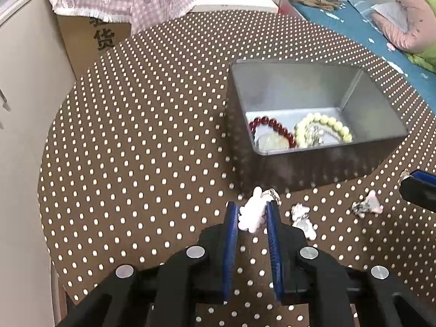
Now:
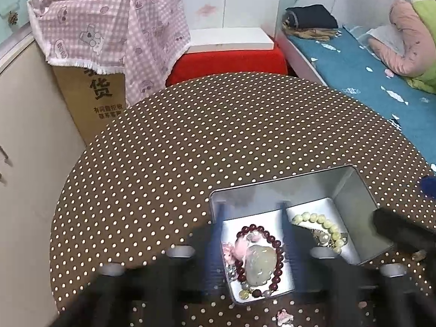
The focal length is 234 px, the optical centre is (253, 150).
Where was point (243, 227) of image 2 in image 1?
[256, 119]
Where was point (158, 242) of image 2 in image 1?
[164, 132]
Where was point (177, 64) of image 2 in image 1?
hidden
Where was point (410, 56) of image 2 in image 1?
[413, 32]
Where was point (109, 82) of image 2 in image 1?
[114, 32]
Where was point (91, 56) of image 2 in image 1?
[99, 5]
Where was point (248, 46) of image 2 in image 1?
[253, 8]
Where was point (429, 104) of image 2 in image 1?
[429, 80]
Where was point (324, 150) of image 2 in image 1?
hidden
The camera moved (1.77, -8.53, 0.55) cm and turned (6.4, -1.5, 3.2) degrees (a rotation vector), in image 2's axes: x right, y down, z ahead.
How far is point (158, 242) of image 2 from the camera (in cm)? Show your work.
Match in image 1: (164, 132)
Lens distortion: too large to triangulate
Depth ~ 21.6 cm
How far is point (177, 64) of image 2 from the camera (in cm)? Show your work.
Match in image 1: hidden, so can't triangulate
Depth ~ 118.7 cm
